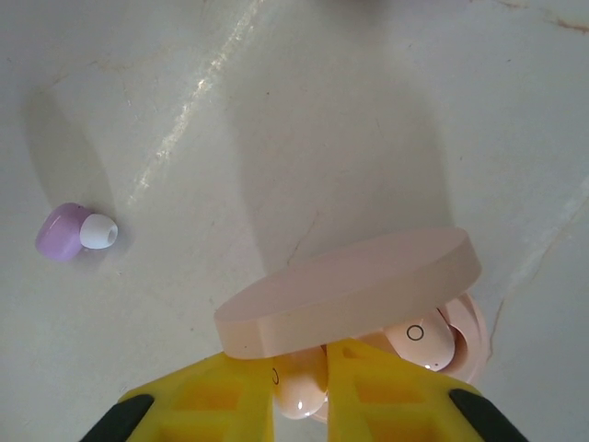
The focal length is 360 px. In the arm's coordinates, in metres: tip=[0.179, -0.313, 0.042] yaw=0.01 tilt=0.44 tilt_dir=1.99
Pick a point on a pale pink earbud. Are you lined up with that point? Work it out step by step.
Pale pink earbud: at (300, 391)
Spot straight below the gripper: (301, 355)
Offset right in the image ~ 0.002 m
Offset up in the image ~ -0.005 m
Image right, in the arm's axes = (cos(yaw), sin(yaw)) = (cos(0.01), sin(0.01)) = (1.000, 0.010)
Image up, in the arm's axes = (-sin(yaw), cos(yaw)) = (-0.010, 1.000)
Move = offset right * image right + offset up * image up = 0.002 * (1.000, 0.010) + (-0.005) * (-0.010, 1.000) = (0.002, -0.005) m
Goal = tip + move = (0.179, -0.313) + (0.002, -0.005) = (0.181, -0.318) m
Length of the move = sqrt(0.002**2 + (-0.005)**2) = 0.005 m
Lined up (within 0.02 m)? 0.005 < 0.02, so yes
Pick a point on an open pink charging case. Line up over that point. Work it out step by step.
Open pink charging case: at (354, 296)
Spot straight below the gripper: (301, 355)
Offset right in the image ~ 0.015 m
Offset up in the image ~ 0.023 m
Image right, in the arm's axes = (cos(yaw), sin(yaw)) = (cos(0.01), sin(0.01)) = (1.000, 0.010)
Image up, in the arm's axes = (-sin(yaw), cos(yaw)) = (-0.010, 1.000)
Move = offset right * image right + offset up * image up = 0.015 * (1.000, 0.010) + 0.023 * (-0.010, 1.000) = (0.015, 0.023) m
Goal = tip + move = (0.179, -0.313) + (0.015, 0.023) = (0.194, -0.290) m
Length of the move = sqrt(0.015**2 + 0.023**2) = 0.027 m
Lined up already (within 0.02 m)? 0.027 >= 0.02, so no
